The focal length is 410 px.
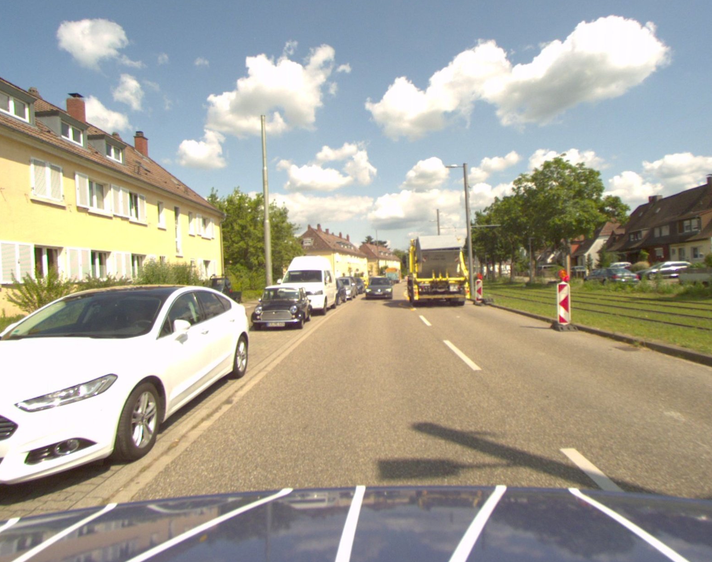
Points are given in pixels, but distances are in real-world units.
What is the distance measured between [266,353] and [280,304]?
11.3ft

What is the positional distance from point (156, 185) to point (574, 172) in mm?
31815

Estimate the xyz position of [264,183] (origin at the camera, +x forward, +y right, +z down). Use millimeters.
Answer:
(22912, -5062, -5343)

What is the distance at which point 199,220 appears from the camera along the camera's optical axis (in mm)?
26371

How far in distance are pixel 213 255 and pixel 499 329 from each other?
2181cm

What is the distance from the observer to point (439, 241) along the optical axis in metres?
18.1

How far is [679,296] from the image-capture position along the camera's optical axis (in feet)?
62.1

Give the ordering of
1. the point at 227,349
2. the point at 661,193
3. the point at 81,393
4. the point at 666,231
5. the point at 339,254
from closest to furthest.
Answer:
the point at 81,393 < the point at 227,349 < the point at 666,231 < the point at 661,193 < the point at 339,254

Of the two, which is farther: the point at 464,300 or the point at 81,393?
the point at 464,300

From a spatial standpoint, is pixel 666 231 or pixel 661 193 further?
pixel 661 193

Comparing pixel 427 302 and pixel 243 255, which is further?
pixel 243 255

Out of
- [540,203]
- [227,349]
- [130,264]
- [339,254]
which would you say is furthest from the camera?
[339,254]

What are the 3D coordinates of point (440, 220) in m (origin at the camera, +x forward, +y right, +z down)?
(54.00, 11.00, -7.89)

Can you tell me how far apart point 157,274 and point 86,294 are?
9.04ft

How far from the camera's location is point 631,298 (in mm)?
20004

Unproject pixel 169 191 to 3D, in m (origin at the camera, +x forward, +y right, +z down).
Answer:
(23.36, -10.43, -5.00)

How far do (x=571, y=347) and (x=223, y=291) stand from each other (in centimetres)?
1586

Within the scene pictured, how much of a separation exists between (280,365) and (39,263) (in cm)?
1166

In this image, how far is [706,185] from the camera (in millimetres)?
43259

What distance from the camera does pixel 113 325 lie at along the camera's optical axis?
205 inches

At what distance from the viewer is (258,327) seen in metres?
12.1

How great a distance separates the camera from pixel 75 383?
326cm

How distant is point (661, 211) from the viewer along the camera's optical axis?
4929cm
